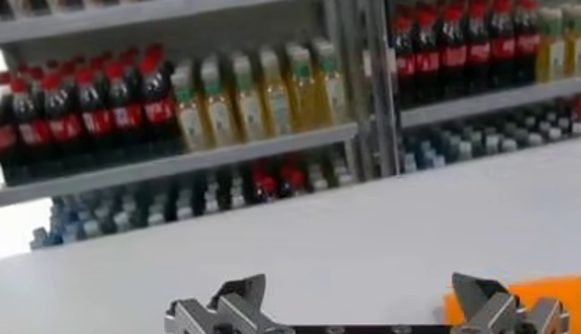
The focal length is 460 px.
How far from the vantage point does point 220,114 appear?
1132 mm

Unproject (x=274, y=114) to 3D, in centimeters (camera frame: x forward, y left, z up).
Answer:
(114.7, 3.6, 12.8)

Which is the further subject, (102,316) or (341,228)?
(341,228)

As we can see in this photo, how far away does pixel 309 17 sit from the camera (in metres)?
1.40

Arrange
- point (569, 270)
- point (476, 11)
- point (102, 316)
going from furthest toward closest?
point (476, 11)
point (102, 316)
point (569, 270)

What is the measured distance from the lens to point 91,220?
4.111 feet

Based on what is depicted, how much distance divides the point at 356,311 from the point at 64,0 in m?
0.99

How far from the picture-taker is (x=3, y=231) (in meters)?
1.80

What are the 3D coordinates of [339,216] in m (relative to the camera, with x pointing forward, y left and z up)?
(0.576, -0.063, -0.062)

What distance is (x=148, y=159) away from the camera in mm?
1139

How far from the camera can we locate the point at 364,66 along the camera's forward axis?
1.03 m

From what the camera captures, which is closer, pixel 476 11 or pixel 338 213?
pixel 338 213

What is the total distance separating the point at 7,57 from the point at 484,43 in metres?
1.31

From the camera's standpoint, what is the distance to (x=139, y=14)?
105.0 centimetres

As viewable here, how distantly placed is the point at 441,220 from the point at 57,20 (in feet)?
3.06

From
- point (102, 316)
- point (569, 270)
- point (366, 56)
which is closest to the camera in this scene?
point (569, 270)

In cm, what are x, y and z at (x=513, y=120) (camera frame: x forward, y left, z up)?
(142.1, -72.1, 15.0)

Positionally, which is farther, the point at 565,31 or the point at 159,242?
the point at 565,31

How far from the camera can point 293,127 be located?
1171 mm

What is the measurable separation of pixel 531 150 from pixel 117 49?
3.787 feet

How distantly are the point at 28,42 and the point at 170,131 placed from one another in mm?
560

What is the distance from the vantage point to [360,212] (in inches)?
22.64

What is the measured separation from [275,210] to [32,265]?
0.31 m
